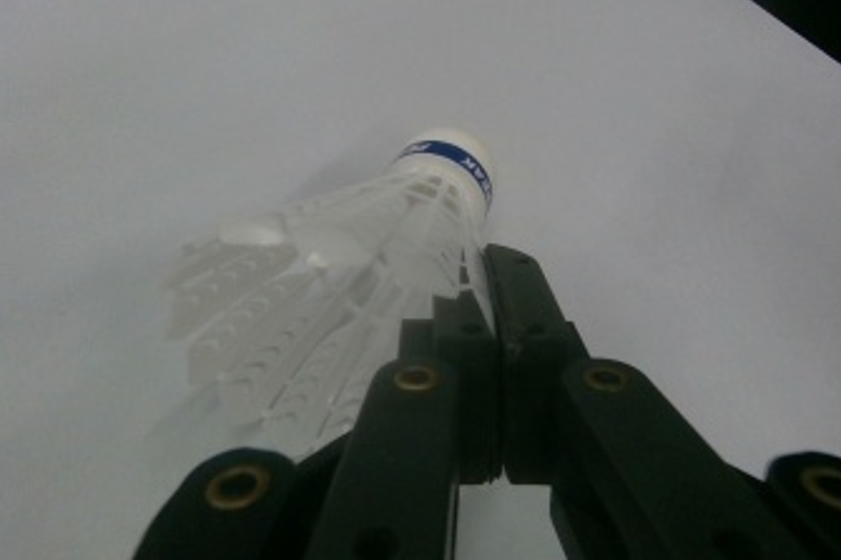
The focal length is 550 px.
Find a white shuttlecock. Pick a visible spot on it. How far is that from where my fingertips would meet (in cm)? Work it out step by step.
Where the fingertips would meet: at (473, 294), depth ≈ 11.4 cm
White shuttlecock: at (299, 290), depth ≈ 10.5 cm
Ahead = object depth − fingertip depth = 10.5 − 11.4 = -0.9 cm
Right of the fingertips ≈ -3.4 cm
Down from the fingertips ≈ -0.1 cm
Total distance = √(ahead² + right² + down²) = √((-0.9)² + (-3.4)² + (-0.1)²) = 3.5 cm
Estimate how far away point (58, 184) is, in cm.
12.8
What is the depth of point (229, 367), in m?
0.10
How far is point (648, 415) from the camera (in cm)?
6.4
